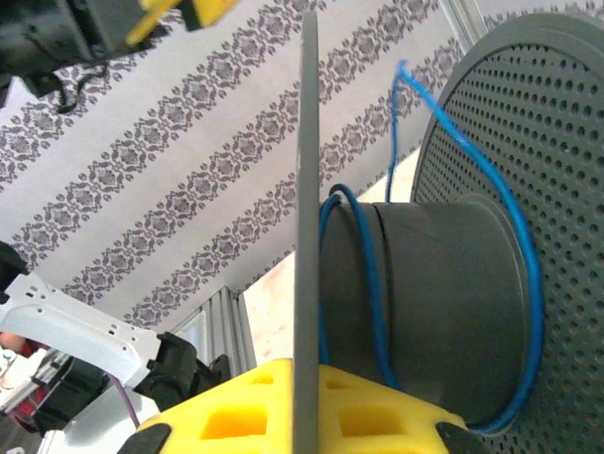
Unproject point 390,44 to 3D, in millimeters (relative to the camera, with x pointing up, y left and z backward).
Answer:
(354, -171, -761)

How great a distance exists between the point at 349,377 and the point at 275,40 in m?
0.732

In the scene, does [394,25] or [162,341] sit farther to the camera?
[394,25]

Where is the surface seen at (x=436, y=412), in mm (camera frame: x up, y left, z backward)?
(-32, -23, -66)

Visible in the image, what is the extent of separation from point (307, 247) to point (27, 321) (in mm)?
510

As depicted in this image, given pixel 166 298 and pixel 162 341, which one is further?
pixel 166 298

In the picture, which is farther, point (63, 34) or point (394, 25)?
point (394, 25)

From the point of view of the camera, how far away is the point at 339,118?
797 millimetres

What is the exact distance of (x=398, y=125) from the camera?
2.733 ft

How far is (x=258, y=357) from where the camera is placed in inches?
24.88

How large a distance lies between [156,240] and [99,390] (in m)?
0.389

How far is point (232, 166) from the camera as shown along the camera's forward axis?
30.81 inches

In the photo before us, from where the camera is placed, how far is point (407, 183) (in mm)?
713

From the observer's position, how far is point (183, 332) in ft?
2.786

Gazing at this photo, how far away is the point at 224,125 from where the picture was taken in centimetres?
74.7

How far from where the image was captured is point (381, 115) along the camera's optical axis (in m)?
0.816

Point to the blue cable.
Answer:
(532, 291)

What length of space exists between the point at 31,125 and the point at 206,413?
30.63 inches
